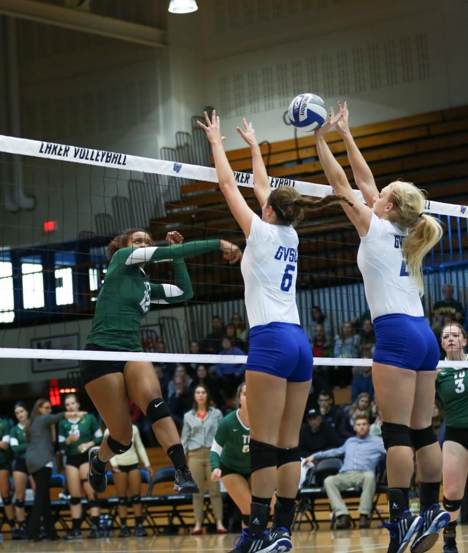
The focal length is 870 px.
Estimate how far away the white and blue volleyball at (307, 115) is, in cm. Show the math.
Edges: (287, 112), (327, 112)
Actual size ≈ 27.9 cm
Size in the image = 327 - 287 = 40 px
Depth = focal length * actual size / size in the image = 870 * 27.9 / 40 = 606.8 cm
